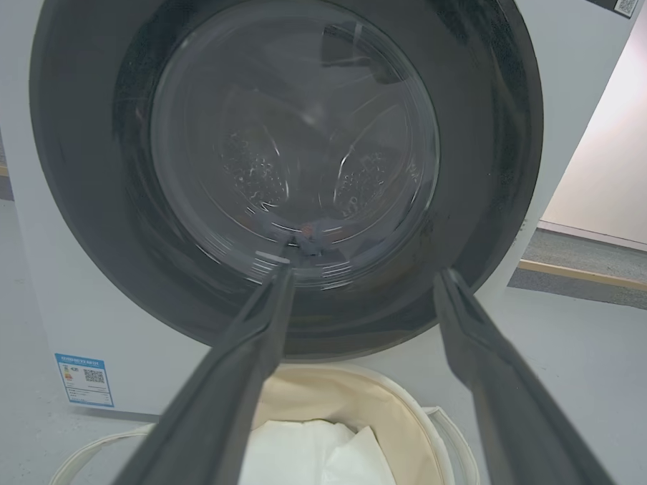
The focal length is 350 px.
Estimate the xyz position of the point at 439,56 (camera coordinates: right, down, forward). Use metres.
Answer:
(0.102, -0.165, 0.296)

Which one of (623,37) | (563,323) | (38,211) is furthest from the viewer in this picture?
(563,323)

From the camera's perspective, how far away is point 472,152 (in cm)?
32.8

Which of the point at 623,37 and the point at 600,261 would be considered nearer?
the point at 623,37

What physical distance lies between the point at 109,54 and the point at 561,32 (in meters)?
0.407

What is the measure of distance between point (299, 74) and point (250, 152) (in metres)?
0.101

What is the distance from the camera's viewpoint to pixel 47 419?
60.9 centimetres

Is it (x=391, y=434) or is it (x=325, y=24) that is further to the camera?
(x=391, y=434)

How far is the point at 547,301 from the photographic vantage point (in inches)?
43.01

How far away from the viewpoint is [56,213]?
419 mm

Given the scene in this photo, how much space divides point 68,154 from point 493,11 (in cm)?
39.3

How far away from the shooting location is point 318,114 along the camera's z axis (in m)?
0.369

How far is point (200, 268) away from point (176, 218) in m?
0.061

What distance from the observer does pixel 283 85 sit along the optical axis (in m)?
0.357

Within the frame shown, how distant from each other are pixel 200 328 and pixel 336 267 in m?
0.173

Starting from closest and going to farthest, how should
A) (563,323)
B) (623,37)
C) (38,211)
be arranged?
(623,37) → (38,211) → (563,323)

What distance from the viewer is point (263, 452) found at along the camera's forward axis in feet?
1.608

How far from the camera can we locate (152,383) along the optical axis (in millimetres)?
555

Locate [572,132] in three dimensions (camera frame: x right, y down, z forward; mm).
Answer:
(266, -118, 338)

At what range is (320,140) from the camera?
0.385 meters

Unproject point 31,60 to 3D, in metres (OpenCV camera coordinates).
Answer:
(-0.248, -0.155, 0.319)

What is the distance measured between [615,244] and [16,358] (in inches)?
75.03

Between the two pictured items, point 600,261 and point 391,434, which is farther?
point 600,261
